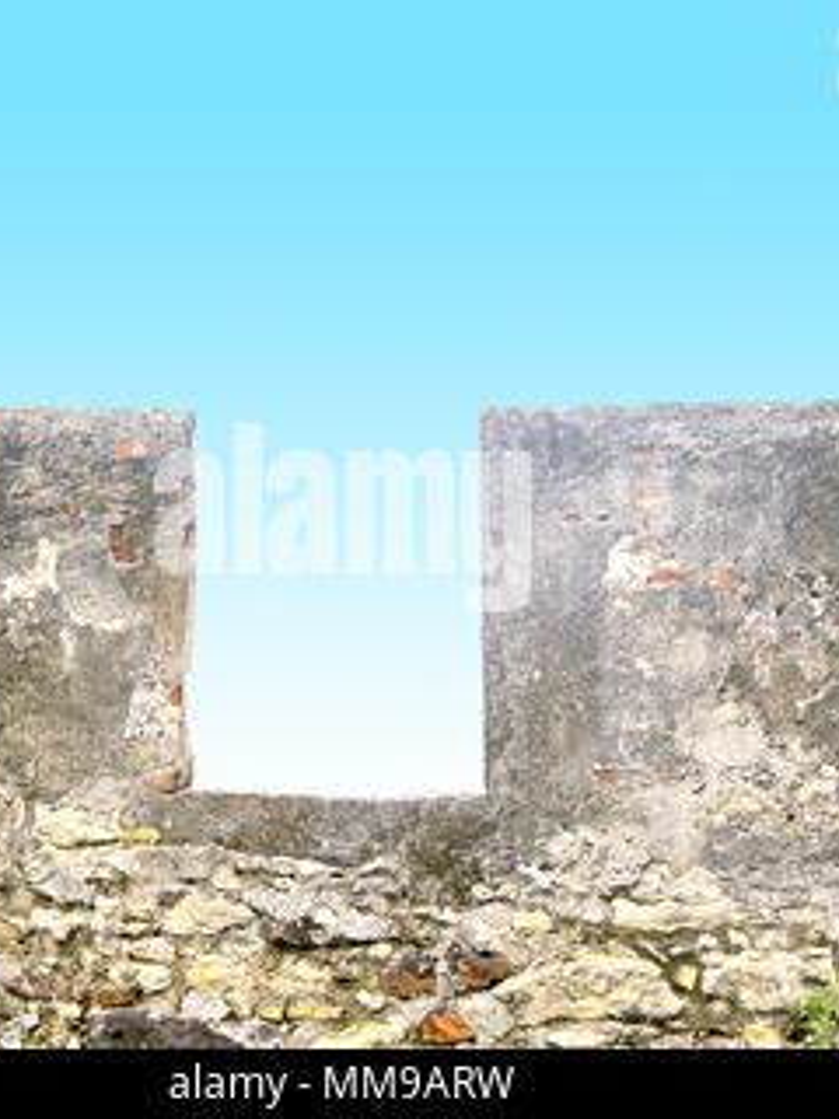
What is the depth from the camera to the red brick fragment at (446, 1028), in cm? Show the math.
Edges: (418, 1033), (475, 1033)
True span across the view ~ 15.0 cm
Span in pixels = 475 - 418 = 57 px
Focal length ~ 1430 px
Depth = focal length * true span / span in pixels = 1430 * 15.0 / 57 = 376.3 cm
